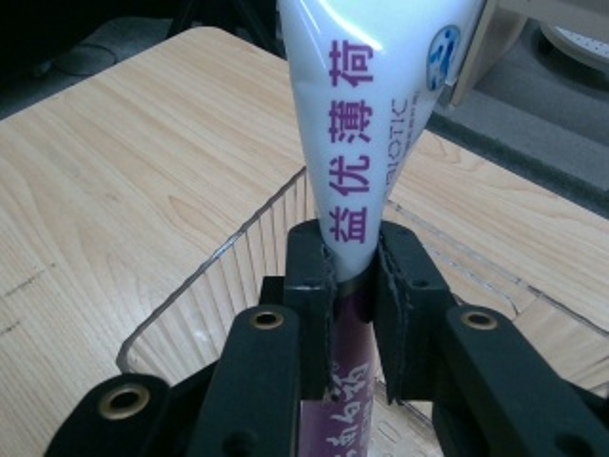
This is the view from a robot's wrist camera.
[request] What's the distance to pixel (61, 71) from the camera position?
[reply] 1.329m.
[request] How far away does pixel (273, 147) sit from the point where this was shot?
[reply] 0.316m.
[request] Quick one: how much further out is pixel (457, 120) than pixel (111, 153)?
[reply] 0.979m.
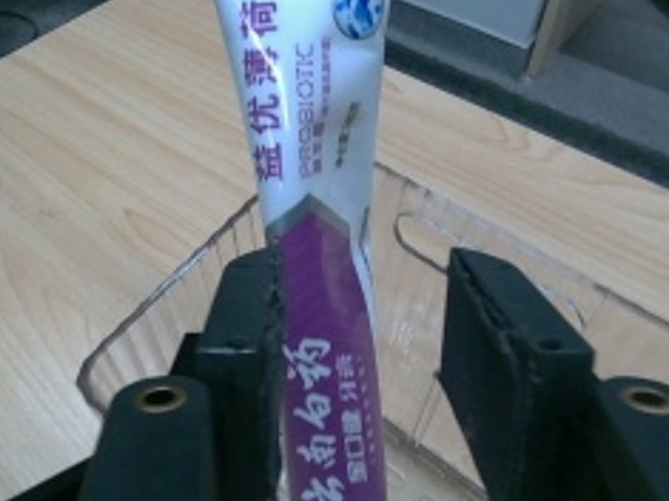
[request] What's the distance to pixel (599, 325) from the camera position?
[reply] 0.144m.
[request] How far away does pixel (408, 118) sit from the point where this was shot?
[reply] 0.354m.
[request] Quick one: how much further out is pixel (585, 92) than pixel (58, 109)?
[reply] 0.995m.
